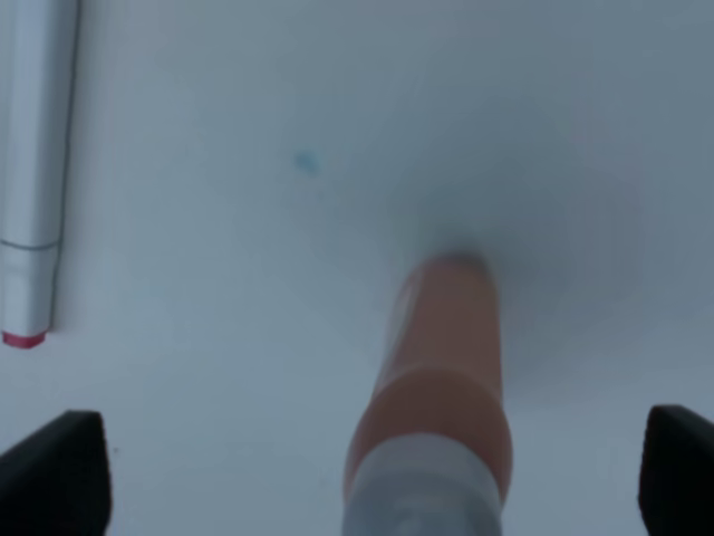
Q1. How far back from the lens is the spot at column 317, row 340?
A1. 22.6 cm.

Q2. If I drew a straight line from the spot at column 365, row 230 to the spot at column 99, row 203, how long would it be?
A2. 8.9 cm.

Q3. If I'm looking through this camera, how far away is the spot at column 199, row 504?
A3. 25.2 cm.

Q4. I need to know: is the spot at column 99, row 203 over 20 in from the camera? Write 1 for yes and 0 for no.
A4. 0

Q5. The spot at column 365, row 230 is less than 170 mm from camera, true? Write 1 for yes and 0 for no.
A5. 0

